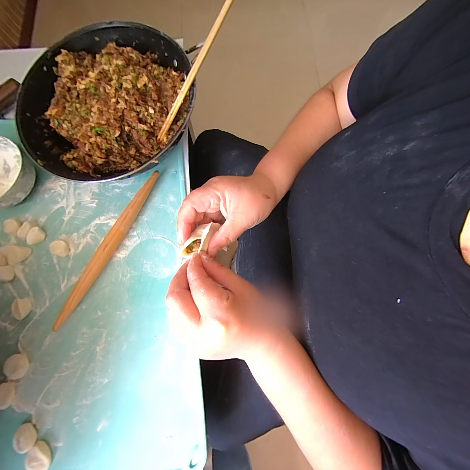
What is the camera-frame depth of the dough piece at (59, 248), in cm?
37.1
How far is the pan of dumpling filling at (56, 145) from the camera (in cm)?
38.6
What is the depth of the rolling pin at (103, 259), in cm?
36.8
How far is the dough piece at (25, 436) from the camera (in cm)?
31.1
